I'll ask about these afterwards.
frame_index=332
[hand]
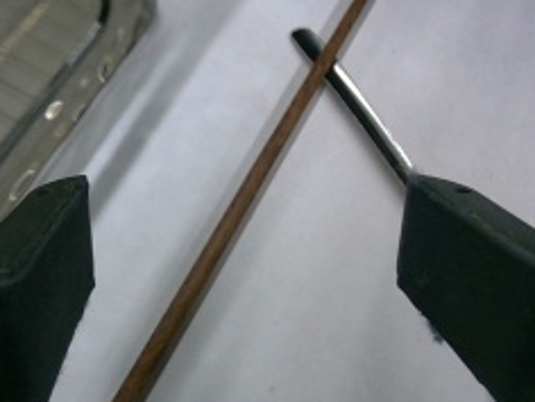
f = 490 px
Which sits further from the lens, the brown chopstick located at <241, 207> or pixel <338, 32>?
pixel <338, 32>
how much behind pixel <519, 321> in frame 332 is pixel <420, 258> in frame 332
2.1 cm
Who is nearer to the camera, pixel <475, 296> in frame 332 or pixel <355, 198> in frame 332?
pixel <475, 296> in frame 332
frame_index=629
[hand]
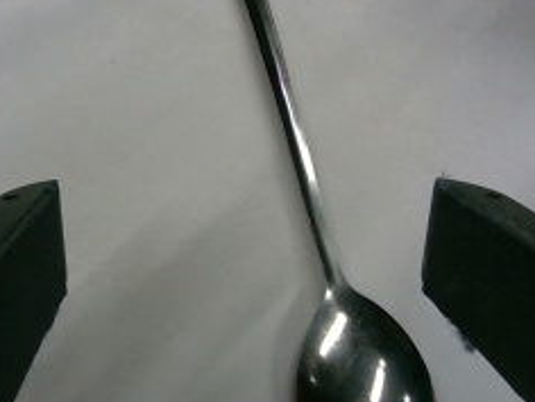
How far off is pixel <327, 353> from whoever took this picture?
13.2 cm
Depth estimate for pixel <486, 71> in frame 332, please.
20.2 cm
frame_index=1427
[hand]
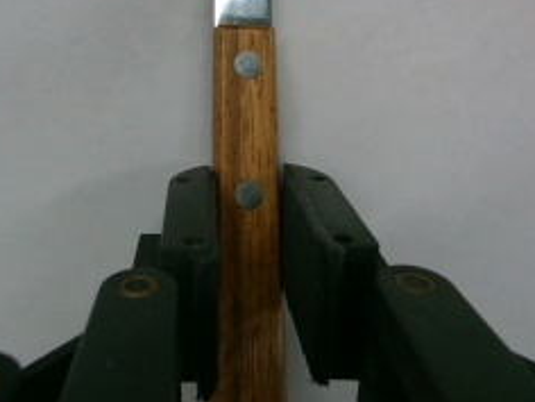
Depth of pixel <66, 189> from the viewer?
10.9 cm
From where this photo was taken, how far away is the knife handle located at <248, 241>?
8.9 cm
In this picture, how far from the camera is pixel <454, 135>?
12.0 cm
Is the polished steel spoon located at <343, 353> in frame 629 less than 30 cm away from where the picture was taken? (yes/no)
yes
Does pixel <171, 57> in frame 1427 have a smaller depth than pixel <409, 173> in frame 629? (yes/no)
yes
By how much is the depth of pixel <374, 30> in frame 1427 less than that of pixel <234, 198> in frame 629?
2.6 cm
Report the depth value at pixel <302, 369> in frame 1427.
10.8 cm
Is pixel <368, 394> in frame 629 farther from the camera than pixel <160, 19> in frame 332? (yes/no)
no
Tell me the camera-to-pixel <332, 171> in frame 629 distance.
15.5 cm
